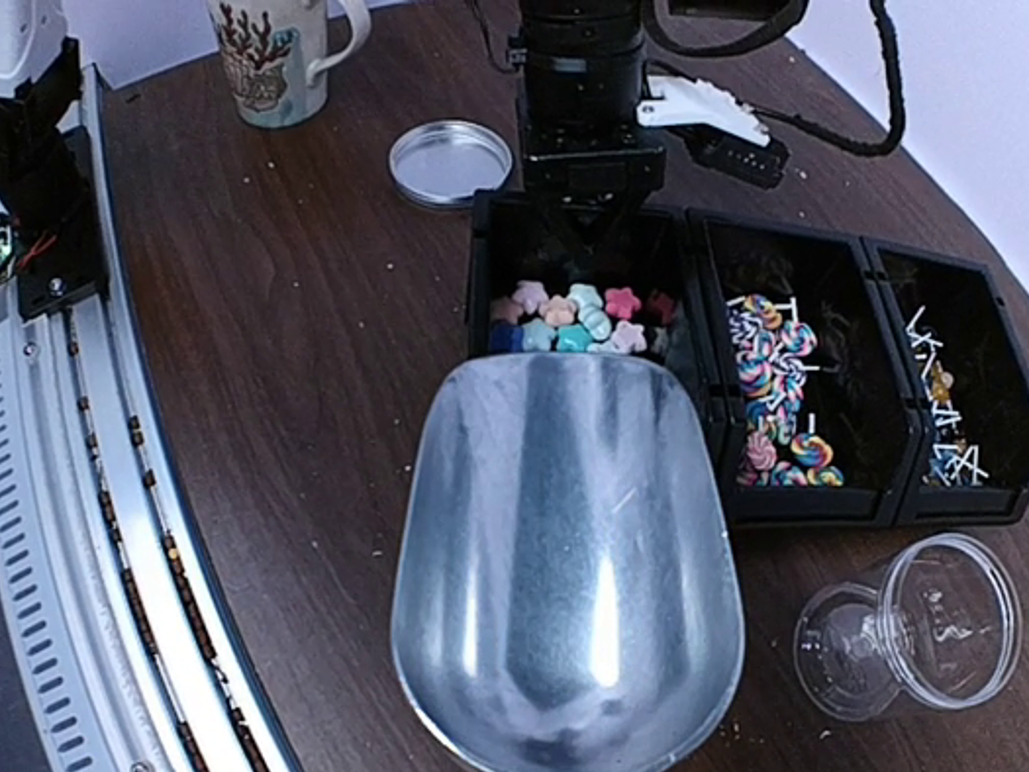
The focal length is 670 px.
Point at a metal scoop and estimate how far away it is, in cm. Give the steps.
Pixel: (567, 622)
Endpoints: (392, 645), (743, 645)
Size in the image = 743 - 392 = 351 px
Real size: about 5.7 cm
Depth = focal length * real size / size in the image = 670 * 5.7 / 351 = 10.9 cm
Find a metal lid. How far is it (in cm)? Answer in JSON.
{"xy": [441, 161], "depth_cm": 44.5}
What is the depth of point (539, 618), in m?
0.12
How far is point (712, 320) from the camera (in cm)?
33.3
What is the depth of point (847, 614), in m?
0.36
